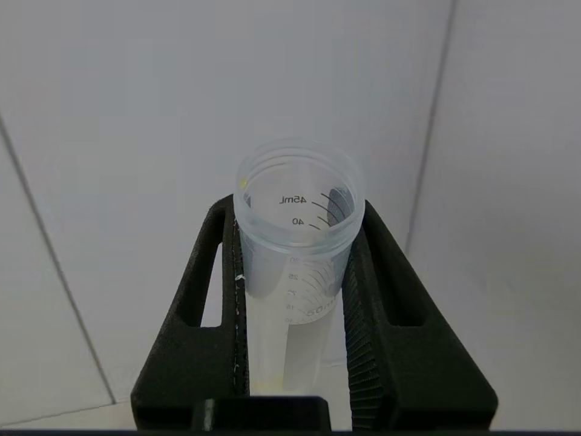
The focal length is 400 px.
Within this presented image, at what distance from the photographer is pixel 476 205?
376mm

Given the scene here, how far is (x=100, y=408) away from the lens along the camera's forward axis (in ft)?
1.67

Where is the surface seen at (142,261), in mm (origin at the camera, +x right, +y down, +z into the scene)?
(-159, 47, 409)

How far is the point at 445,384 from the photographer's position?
0.10m

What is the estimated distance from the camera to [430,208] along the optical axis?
1.471 ft

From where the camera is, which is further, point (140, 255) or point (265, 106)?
point (140, 255)

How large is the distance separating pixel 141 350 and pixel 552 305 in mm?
425

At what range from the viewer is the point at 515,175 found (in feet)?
1.08

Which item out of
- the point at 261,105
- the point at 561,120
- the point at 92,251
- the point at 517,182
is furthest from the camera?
the point at 92,251

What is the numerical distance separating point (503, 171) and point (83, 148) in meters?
0.36

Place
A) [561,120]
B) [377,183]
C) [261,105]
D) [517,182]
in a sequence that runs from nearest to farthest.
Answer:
[561,120] → [517,182] → [261,105] → [377,183]

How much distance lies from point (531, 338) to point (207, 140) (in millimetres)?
323

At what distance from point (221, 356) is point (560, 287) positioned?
0.29 m

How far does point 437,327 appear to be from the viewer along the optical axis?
0.363 ft

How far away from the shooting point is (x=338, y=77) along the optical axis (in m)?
0.37

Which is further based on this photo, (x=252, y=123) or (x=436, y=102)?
(x=436, y=102)

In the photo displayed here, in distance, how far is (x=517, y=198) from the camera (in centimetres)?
32.9

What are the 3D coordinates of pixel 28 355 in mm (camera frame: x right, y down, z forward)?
(-306, 160, 431)

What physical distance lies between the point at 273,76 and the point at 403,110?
142 millimetres

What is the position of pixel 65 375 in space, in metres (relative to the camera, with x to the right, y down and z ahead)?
(-0.279, 0.195, 0.461)

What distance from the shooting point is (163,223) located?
0.39m

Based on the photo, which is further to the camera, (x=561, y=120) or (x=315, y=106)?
(x=315, y=106)

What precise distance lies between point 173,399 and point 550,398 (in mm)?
345
